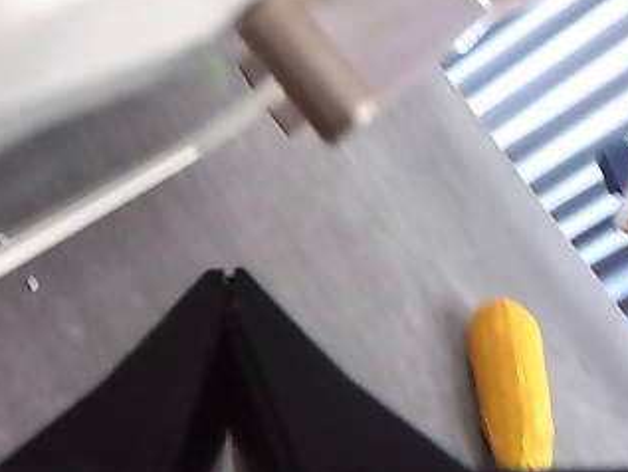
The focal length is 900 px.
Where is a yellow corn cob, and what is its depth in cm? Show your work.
Pixel: (508, 346)
Endpoints: (478, 389), (545, 380)
Apparent size = √((545 - 478)² + (389 - 380)²) = 68 px
True size ≈ 4.0 cm
Depth = focal length · true size / apparent size = 900 · 4.0 / 68 = 52.9 cm
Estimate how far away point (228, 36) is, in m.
0.171
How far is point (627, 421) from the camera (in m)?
0.730
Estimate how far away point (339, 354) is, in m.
0.473
